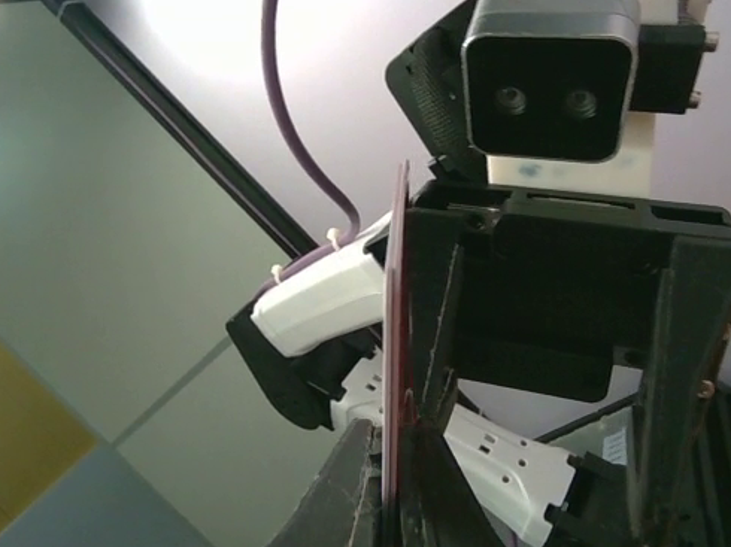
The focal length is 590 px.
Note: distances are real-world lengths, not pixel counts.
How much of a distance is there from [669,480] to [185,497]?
1465mm

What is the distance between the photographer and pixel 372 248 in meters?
0.340

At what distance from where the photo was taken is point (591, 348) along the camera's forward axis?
19.1 cm

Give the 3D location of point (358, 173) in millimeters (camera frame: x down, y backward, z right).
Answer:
(-127, -735, -8)

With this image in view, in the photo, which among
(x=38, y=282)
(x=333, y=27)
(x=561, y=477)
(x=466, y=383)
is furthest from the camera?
(x=38, y=282)

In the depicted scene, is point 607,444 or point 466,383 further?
point 466,383

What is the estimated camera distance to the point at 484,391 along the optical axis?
2.728 feet

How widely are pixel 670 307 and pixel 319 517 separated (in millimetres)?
116

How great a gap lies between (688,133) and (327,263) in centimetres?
41.4

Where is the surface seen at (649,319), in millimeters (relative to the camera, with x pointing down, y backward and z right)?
(14, -180, 89)

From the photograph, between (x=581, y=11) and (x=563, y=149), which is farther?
(x=563, y=149)

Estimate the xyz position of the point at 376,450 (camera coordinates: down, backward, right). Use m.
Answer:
(0.024, -0.079, 0.002)

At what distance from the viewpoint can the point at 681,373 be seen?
0.438ft

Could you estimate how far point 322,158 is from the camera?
29.32 inches

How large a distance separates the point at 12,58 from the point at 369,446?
1074 millimetres

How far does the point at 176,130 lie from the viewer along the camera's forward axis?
2.551 feet

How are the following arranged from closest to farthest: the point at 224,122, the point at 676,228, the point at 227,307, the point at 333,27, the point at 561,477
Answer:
1. the point at 676,228
2. the point at 561,477
3. the point at 333,27
4. the point at 224,122
5. the point at 227,307

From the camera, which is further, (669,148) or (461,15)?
(669,148)

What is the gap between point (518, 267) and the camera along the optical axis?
0.183 metres

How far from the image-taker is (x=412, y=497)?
6.7cm

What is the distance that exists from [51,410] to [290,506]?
1590 millimetres

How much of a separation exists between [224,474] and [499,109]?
127.9 cm

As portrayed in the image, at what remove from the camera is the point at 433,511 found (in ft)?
0.208
